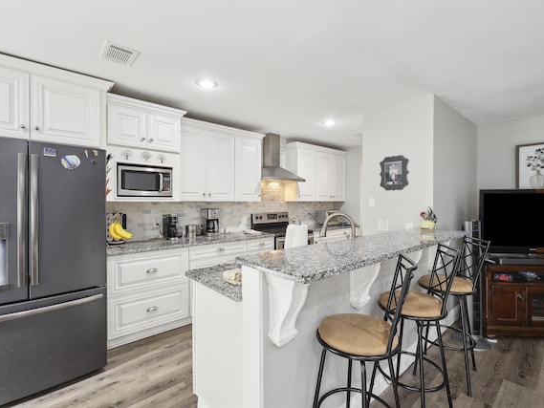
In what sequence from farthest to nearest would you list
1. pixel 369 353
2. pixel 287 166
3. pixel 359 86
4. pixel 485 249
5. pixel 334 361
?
pixel 287 166, pixel 359 86, pixel 485 249, pixel 334 361, pixel 369 353

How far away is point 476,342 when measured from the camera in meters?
2.61

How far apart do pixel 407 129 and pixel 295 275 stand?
8.53ft

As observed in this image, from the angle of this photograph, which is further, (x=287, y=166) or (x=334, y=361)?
(x=287, y=166)

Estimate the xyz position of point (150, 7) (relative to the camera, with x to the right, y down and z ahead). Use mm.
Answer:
(-662, -1079, 1592)

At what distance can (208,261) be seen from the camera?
3.27m

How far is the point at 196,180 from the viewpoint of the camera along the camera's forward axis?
348 centimetres

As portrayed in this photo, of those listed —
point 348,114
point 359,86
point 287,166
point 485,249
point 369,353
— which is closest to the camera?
point 369,353

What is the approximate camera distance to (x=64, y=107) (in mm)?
2330

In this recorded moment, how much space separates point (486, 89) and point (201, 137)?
303cm

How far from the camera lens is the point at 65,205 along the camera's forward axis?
2130 mm

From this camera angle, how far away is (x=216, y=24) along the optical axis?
1.73 meters

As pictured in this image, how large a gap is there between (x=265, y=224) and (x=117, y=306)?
2.42 m

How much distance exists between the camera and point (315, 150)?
495 cm

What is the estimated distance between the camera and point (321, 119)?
3.68m

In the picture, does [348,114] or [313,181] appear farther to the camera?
[313,181]

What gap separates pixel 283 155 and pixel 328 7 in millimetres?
3321

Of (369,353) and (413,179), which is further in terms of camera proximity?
(413,179)

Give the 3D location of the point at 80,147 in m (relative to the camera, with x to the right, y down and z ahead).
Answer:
(-1.43, -0.42, 2.20)

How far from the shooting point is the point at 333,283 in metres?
1.62

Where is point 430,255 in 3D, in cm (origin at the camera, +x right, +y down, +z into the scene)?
(151, 49, 267)

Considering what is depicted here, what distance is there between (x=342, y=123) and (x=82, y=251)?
3.24 m

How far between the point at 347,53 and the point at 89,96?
2124 millimetres
